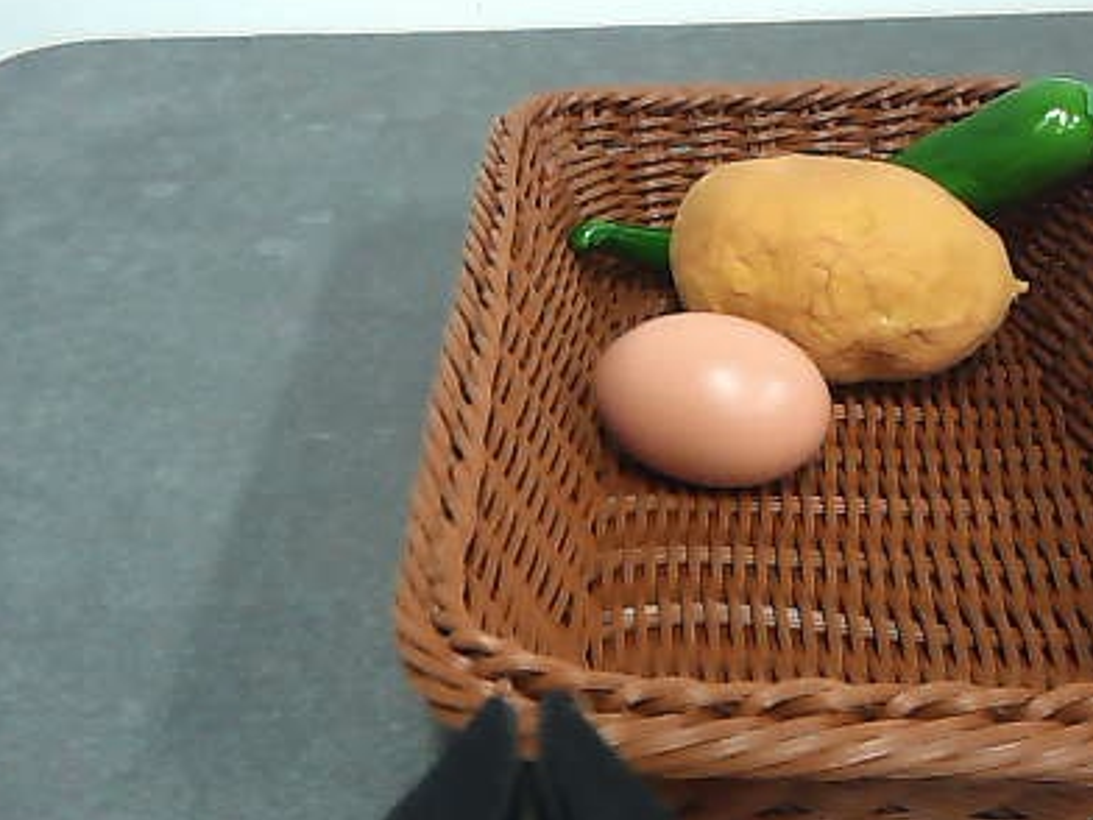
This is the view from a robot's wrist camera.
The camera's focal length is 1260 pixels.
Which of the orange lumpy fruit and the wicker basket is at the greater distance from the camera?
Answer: orange lumpy fruit
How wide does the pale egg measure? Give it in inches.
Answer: 2.3
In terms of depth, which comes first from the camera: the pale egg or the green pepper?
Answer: pale egg
